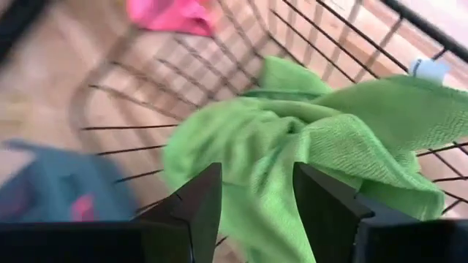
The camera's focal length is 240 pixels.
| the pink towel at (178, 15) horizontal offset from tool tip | 90 millimeters to the left. |
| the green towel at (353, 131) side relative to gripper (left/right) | Right. |
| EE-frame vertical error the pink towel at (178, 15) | 92 millimeters up. |
